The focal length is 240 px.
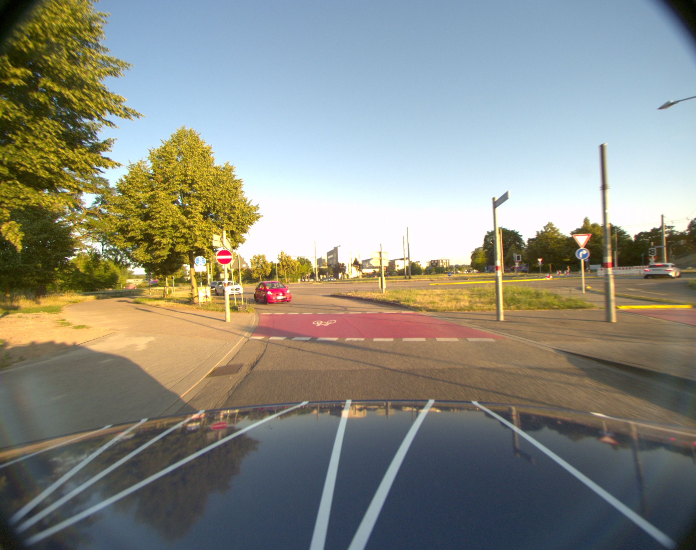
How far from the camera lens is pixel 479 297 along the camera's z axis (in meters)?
12.1

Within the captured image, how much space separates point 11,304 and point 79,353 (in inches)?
852

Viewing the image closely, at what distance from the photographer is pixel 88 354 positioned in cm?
604

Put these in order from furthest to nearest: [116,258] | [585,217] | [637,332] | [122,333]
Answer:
[585,217], [116,258], [122,333], [637,332]

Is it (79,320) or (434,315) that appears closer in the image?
(434,315)

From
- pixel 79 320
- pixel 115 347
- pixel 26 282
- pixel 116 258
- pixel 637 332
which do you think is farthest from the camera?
pixel 116 258

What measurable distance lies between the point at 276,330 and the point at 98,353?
14.2ft

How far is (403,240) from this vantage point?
4928 cm

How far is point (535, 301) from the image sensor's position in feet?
33.0

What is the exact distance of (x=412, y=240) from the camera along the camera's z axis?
43.6m

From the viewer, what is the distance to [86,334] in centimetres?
862

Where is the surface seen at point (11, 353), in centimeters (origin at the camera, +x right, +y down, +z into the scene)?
(-879, 196, 635)

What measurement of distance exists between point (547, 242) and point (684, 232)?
48295 millimetres

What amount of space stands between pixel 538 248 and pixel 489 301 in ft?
222

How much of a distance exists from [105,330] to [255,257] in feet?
216

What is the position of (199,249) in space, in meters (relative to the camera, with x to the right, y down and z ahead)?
(-8.65, -1.65, 14.13)

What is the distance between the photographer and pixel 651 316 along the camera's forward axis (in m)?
7.48

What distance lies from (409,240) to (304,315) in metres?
32.8

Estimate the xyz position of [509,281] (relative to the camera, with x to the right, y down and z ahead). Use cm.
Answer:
(1673, 35, 2557)

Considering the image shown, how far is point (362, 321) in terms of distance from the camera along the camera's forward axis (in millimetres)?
8869

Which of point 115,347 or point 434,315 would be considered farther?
point 434,315

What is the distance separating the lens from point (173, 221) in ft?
46.2
